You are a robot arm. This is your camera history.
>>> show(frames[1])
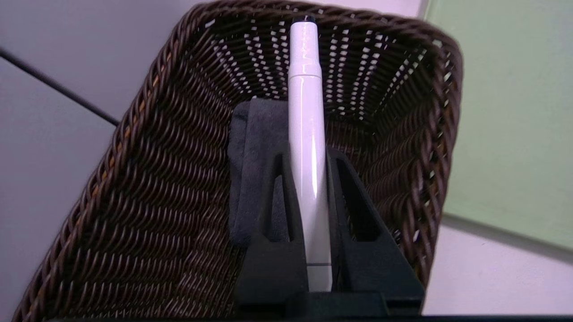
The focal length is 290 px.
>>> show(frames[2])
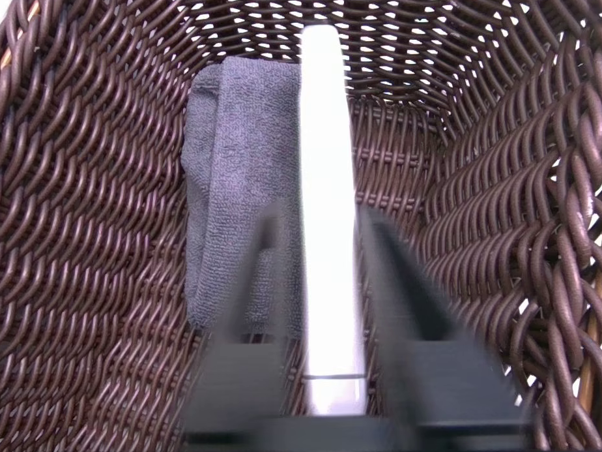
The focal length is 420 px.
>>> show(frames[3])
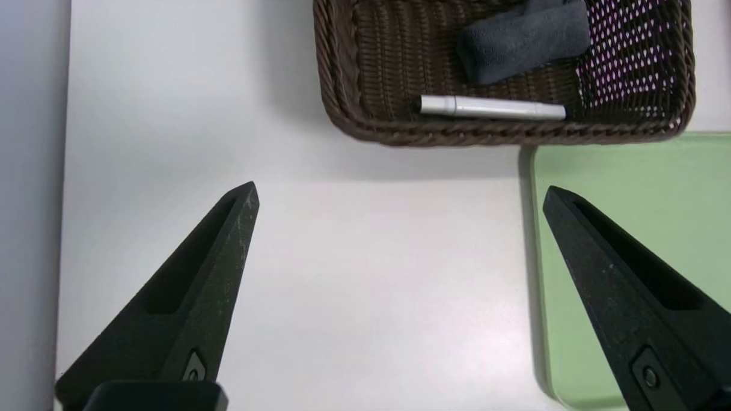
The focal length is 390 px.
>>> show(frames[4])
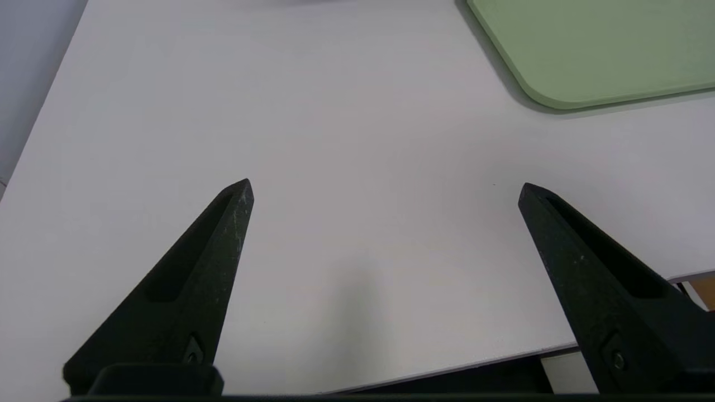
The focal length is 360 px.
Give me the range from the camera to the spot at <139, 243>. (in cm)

24.3

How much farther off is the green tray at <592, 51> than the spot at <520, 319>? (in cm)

13.1

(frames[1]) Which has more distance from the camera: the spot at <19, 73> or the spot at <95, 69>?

spot at <95, 69>

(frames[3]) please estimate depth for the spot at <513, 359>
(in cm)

36.1

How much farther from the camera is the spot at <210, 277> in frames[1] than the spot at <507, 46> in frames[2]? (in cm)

8.0

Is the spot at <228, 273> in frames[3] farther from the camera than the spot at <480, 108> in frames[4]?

no

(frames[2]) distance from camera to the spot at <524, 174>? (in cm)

12.5

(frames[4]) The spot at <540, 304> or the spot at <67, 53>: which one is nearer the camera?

spot at <540, 304>

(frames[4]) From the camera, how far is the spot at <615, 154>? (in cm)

27.3

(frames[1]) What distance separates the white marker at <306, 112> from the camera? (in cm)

16.9

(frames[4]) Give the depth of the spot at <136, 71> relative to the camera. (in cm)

34.6

